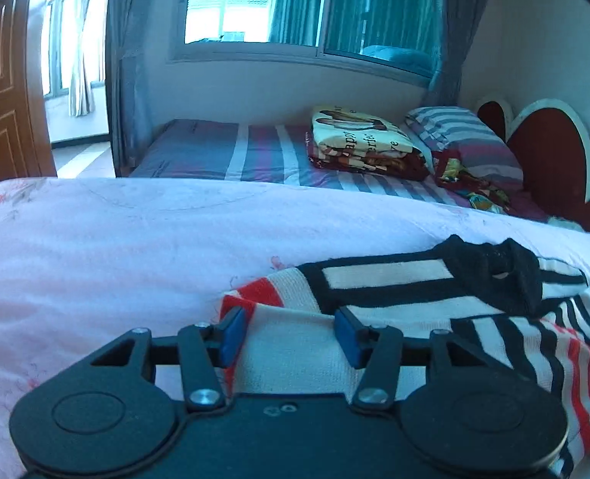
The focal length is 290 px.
What's the camera's distance to the striped sweater at (393, 294) (cm)? Number only.
Answer:
18.2
Which is the closer of the two, the spot at (256, 254) or the spot at (396, 207)?
Answer:
spot at (256, 254)
Say whether the spot at (196, 81) is located less than 72cm from the camera that shot this.
Answer:
no
